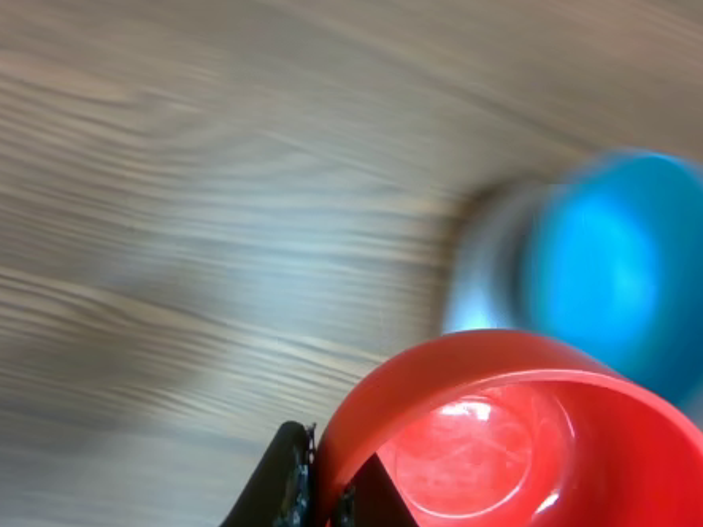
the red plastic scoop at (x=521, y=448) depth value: 10.8cm.
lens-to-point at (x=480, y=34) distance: 40.1cm.
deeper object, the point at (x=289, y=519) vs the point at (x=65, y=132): The point at (x=65, y=132).
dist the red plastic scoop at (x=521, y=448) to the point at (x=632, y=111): 43.9cm.
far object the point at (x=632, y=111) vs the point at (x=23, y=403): The point at (x=632, y=111).
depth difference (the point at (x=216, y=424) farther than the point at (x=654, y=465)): 21.8cm.
